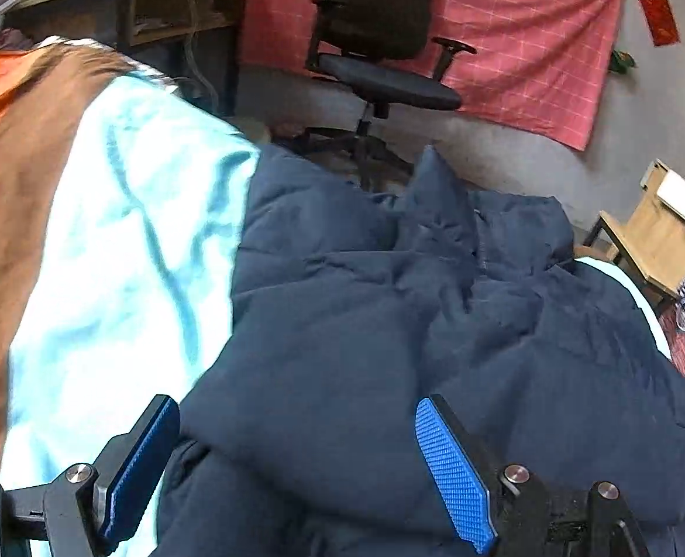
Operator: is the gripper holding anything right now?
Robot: nothing, its jaws look open and empty
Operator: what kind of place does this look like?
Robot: it looks like a lived-in room in a home, with fabric spread out in front and furniture behind.
Operator: Need depth of the office chair @ column 381, row 45 from the camera. (Unit: inches)
Robot: 49.0 inches
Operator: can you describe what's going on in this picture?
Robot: a dark navy padded garment is spread out in front of a gripper with blue pads, with light blue and brown fabric beside it. behind it there's a black office chair, a red patterned cloth hanging against a grey wall, and some wooden furniture off to the right.
